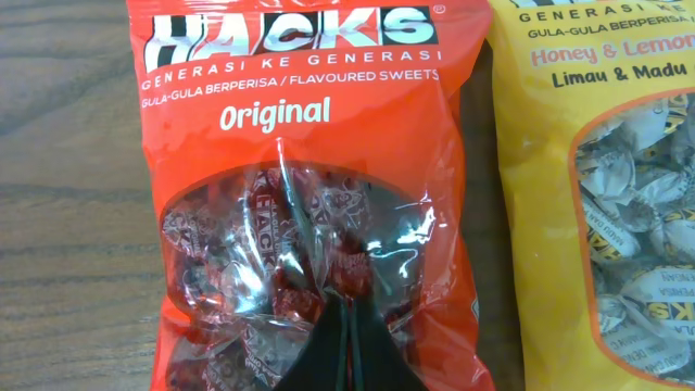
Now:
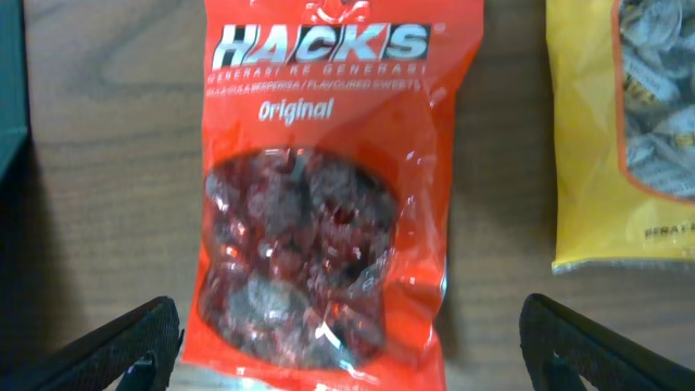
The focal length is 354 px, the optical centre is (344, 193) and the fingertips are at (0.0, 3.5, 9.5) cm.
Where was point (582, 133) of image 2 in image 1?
[549, 291]
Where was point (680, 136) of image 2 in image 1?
[653, 307]
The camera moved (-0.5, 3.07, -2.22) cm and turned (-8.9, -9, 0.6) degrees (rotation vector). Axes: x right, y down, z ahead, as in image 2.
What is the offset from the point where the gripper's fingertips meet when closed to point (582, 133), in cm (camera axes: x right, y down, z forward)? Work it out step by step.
Match in image 1: (549, 291)
Lens distortion: small
With the camera's turn undone = (549, 291) rotated by (8.9, 9, -0.6) degrees = (624, 239)
Shift in y = 239 − 133 = 106 px
Pixels from centre = 239 − 193 = 46 px
Depth = (focal length × move down − pixels from centre × move ahead) ÷ shift = (354 × 3.07 − 46 × (-2.22)) ÷ 106 = (1086.78 − (-102.12)) ÷ 106 = 1188.9 ÷ 106 = 11.2 cm
Right of the camera = (x − centre x) × depth ÷ focal length = (582 − 344) × 11.2 ÷ 354 = 7.5 cm
Down from the camera = (y − centre y) × depth ÷ focal length = (133 − 193) × 11.2 ÷ 354 = -1.9 cm
Offset = (right, down, depth) − fingertips = (7.5, -1.9, 11.2) − (0.0, 3.5, 9.5) = (7.5, -5.4, 1.7) cm
Would closing now pinch that exact spot? no
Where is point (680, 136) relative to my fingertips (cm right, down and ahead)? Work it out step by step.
Match in image 1: (653, 307)
Lens distortion: small
With the camera's turn undone = (653, 307) rotated by (8.9, 9, -0.6) degrees = (752, 259)
Shift in y = 259 − 136 = 123 px
Pixels from centre = 259 − 193 = 66 px
Depth = (focal length × move down − pixels from centre × move ahead) ÷ shift = (354 × 3.07 − 66 × (-2.22)) ÷ 123 = (1086.78 − (-146.52)) ÷ 123 = 1233.3 ÷ 123 = 10.0 cm
Right of the camera = (x − centre x) × depth ÷ focal length = (680 − 344) × 10.0 ÷ 354 = 9.5 cm
Down from the camera = (y − centre y) × depth ÷ focal length = (136 − 193) × 10.0 ÷ 354 = -1.6 cm
Offset = (right, down, depth) − fingertips = (9.5, -1.6, 10.0) − (0.0, 3.5, 9.5) = (9.5, -5.1, 0.5) cm
Would closing now pinch that exact spot? no
